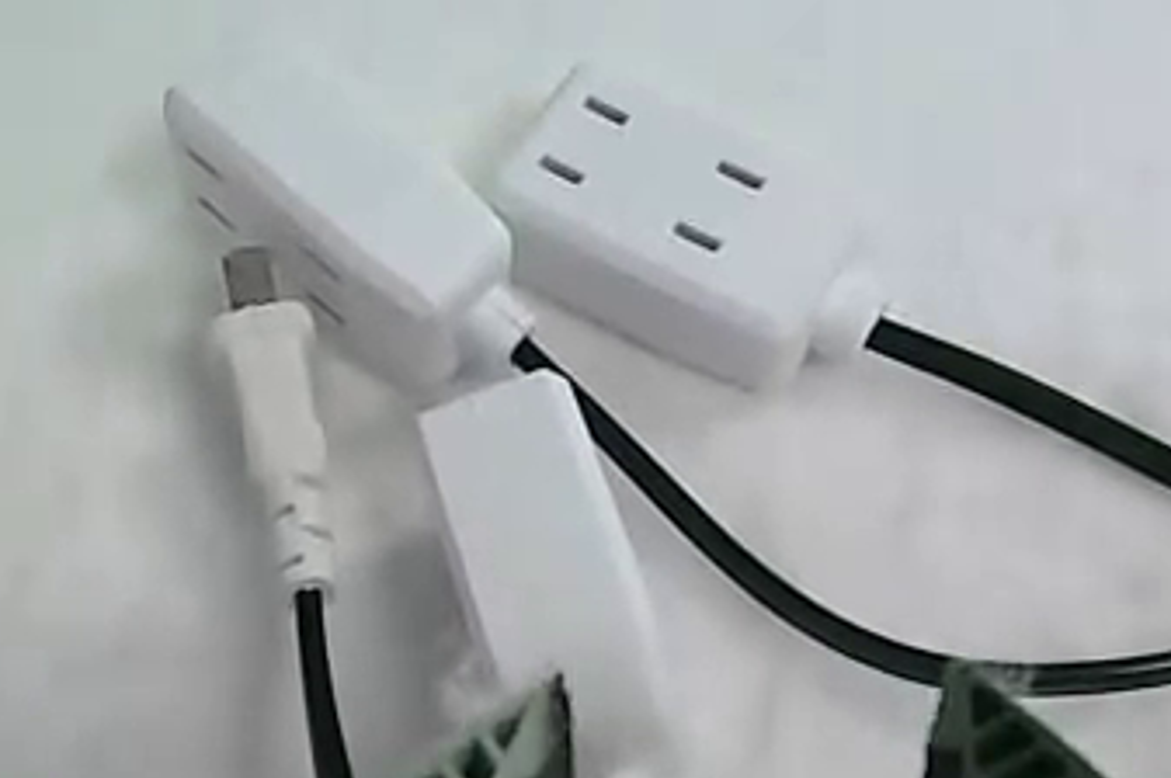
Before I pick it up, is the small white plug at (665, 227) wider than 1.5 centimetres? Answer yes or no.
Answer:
yes
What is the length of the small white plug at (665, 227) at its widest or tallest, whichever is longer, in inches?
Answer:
1.9 inches
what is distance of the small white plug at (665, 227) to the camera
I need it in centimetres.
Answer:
19.1 centimetres
